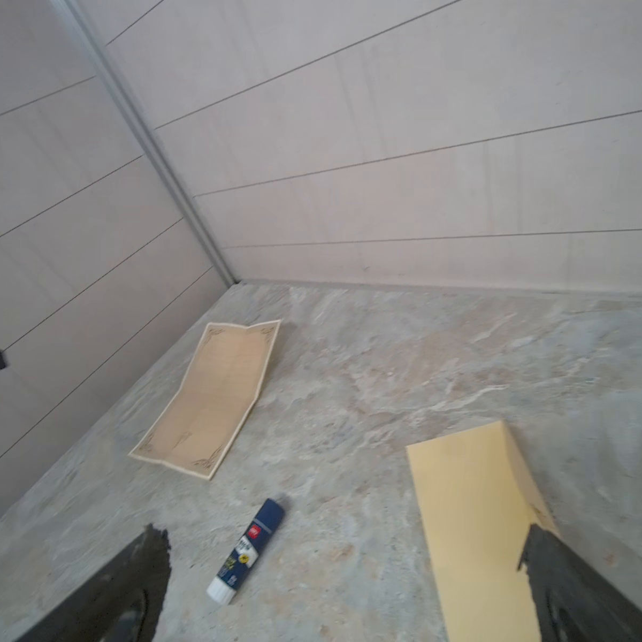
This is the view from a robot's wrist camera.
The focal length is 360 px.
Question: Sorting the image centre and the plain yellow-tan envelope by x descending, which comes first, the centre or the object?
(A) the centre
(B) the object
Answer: (B) the object

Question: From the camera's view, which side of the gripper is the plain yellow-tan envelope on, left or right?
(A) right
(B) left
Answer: (A) right

